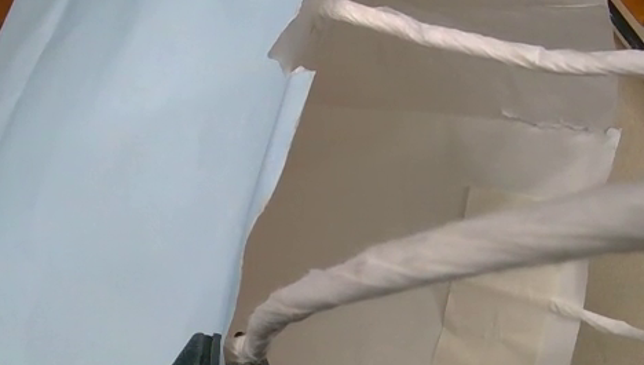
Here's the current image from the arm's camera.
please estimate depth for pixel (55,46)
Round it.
about 25 centimeters
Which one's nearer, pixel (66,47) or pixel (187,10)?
pixel (187,10)
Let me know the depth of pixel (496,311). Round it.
about 27 centimeters
